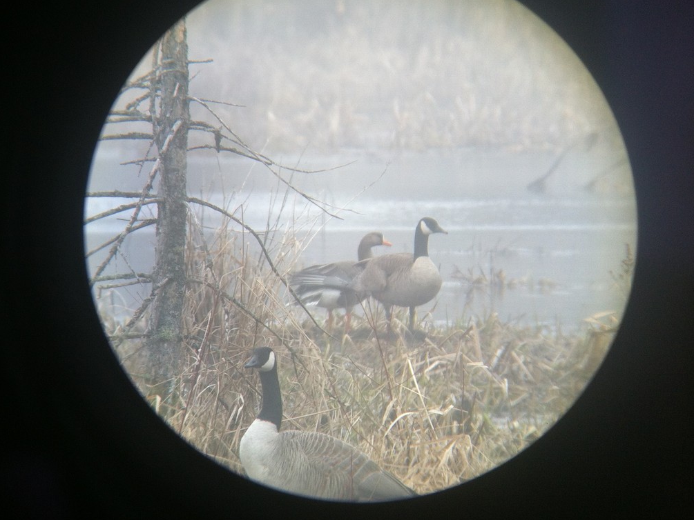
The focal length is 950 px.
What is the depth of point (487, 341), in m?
4.222
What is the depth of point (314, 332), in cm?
410.9
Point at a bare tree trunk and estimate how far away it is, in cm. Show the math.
Position in the image: (170, 208)
Endpoints: (164, 394), (177, 23)
Size in pixels = √((177 - 164)² + (394 - 23)²) = 371 px
Real size ≈ 160.5 cm
Depth = focal length × real size / size in pixels = 950 × 160.5 / 371 = 411.0 cm
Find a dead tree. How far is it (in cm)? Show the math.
Position in the image: (169, 205)
Endpoints: (159, 396), (183, 19)
Size in pixels = √((183 - 159)² + (396 - 19)²) = 378 px
Real size ≈ 162.9 cm
Depth = focal length × real size / size in pixels = 950 × 162.9 / 378 = 409.4 cm
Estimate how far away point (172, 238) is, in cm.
411.8
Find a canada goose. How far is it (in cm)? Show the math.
Position in the image: (307, 452)
Endpoints: (246, 366), (383, 500)
Size in pixels = √((383 - 246)² + (500 - 366)²) = 192 px
Real size ≈ 75.5 cm
Depth = focal length × real size / size in pixels = 950 × 75.5 / 192 = 373.6 cm
